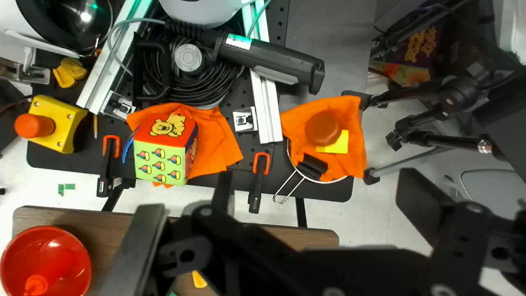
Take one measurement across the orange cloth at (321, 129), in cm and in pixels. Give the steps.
True size ≈ 14.7 cm
Endpoints: (319, 99), (327, 181)
Size in pixels = √((327 − 319)² + (181 − 99)²) = 82 px
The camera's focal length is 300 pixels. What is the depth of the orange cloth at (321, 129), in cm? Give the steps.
Depth = focal length × true size / size in pixels = 300 × 14.7 / 82 = 53.8 cm
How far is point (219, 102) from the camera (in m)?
0.532
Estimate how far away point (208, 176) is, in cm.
54.7
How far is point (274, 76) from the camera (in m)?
0.472
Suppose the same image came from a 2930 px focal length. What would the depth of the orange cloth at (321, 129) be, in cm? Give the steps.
Depth = focal length × true size / size in pixels = 2930 × 14.7 / 82 = 525.3 cm
